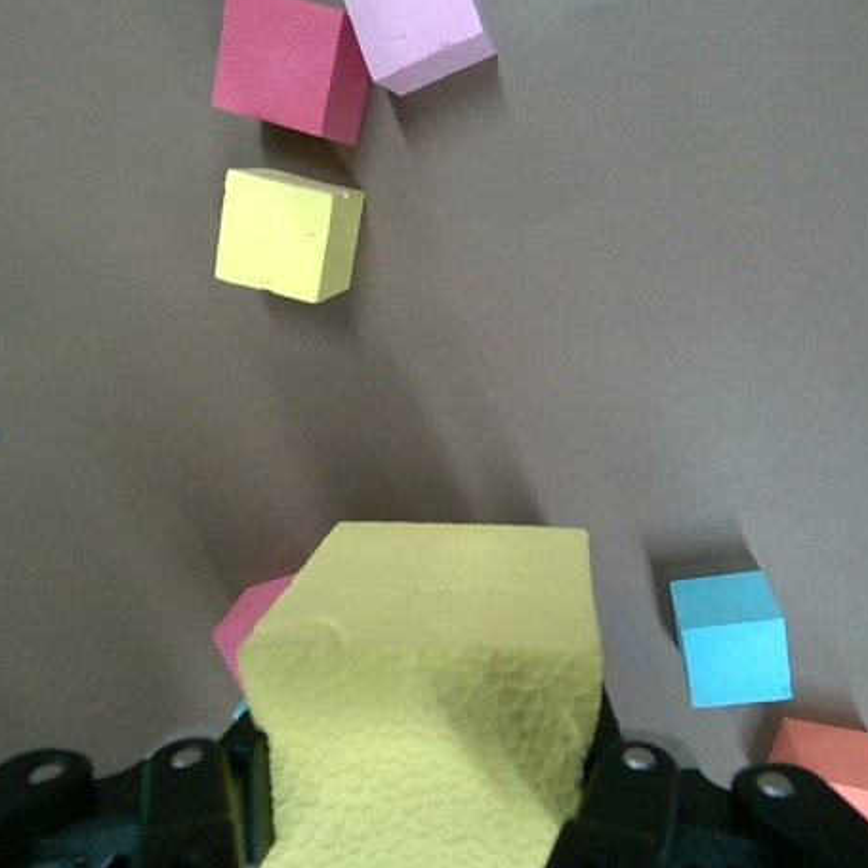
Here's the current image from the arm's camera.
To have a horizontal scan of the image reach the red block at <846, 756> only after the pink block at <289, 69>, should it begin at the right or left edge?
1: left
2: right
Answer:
1
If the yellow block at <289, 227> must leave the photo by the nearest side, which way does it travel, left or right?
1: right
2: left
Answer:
2
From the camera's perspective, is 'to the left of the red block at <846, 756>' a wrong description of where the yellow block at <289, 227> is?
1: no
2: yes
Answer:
1
